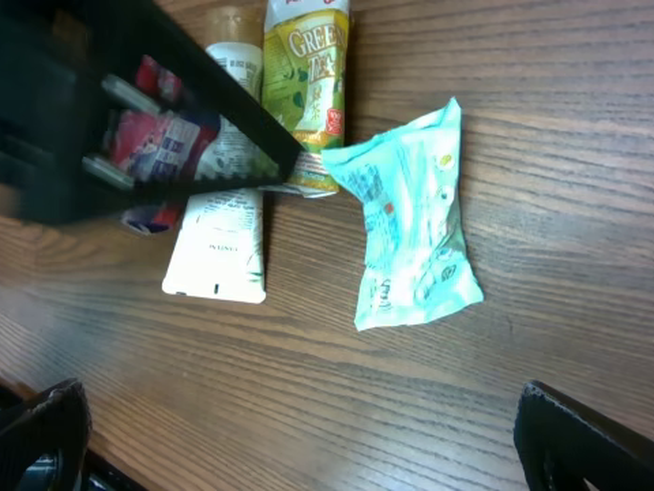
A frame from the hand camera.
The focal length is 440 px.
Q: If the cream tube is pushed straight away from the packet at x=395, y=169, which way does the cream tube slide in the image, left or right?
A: Left
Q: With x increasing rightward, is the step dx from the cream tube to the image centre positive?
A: Yes
